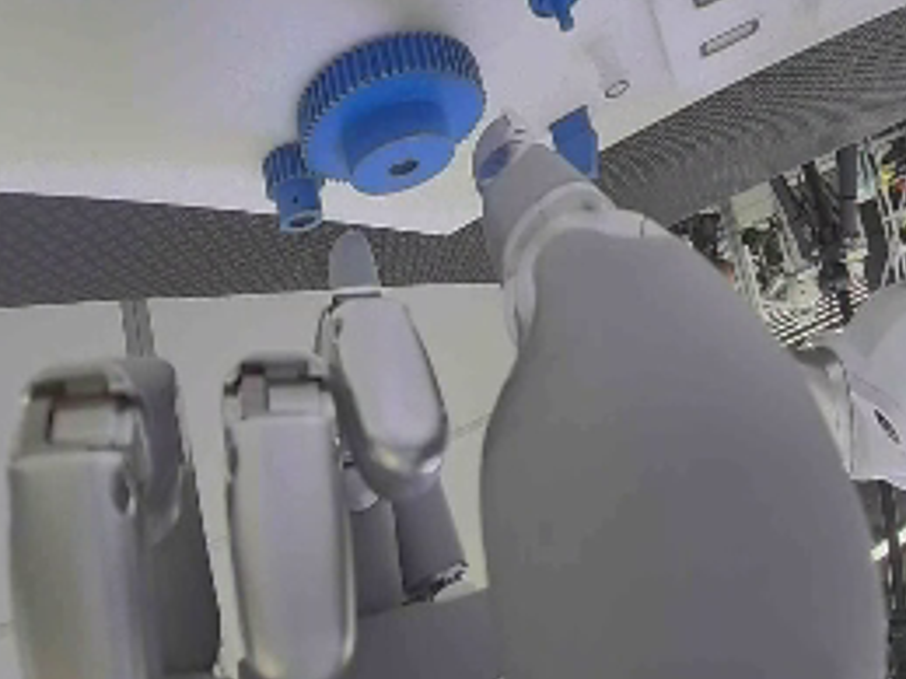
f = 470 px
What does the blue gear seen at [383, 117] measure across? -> 5.5 centimetres
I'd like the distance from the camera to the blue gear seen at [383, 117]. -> 13.3 centimetres
